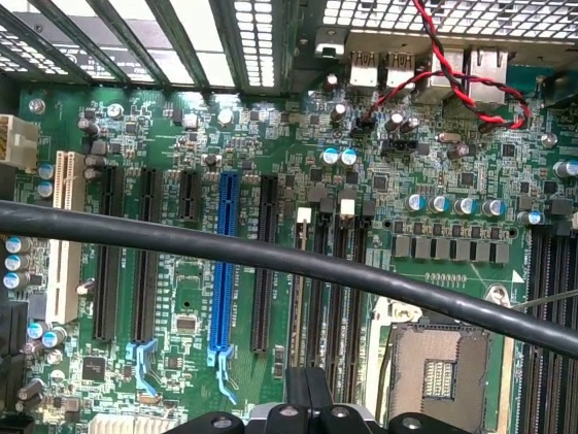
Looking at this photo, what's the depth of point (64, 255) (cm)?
19.6
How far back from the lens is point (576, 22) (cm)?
16.8
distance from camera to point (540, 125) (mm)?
220
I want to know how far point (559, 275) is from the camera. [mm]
215
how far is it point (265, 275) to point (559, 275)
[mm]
155
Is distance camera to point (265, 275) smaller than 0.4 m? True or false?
true
